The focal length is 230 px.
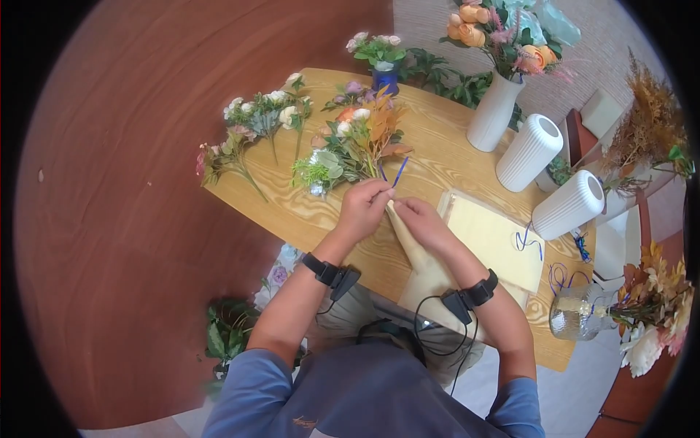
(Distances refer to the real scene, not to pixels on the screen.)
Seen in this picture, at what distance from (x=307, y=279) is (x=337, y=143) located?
0.25 meters

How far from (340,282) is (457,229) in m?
0.27

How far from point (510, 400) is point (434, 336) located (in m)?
0.36

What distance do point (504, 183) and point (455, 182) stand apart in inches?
5.41

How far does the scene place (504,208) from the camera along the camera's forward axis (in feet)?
1.49

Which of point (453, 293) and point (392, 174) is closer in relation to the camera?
point (453, 293)

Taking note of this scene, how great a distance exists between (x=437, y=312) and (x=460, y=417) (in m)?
0.22

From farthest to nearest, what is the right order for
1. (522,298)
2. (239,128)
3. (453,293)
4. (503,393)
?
(239,128) > (522,298) > (453,293) > (503,393)

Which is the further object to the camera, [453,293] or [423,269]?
[423,269]

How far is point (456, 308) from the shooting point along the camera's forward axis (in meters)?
0.34

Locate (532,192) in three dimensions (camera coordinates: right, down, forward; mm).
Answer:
(459, -97, 456)

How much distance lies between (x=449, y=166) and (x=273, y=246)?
38.58 inches

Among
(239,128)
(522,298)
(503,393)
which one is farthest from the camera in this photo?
(239,128)

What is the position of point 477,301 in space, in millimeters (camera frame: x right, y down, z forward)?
(193, 117, 315)

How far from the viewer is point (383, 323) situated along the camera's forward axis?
654 mm

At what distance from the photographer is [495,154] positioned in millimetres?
502

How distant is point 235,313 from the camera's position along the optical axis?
0.98 meters

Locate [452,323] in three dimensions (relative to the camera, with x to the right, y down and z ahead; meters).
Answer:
(0.185, 0.187, 0.388)

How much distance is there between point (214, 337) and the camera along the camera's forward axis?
75.8 centimetres

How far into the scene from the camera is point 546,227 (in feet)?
1.30

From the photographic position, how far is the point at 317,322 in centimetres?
56.0

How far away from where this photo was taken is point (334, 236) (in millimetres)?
382
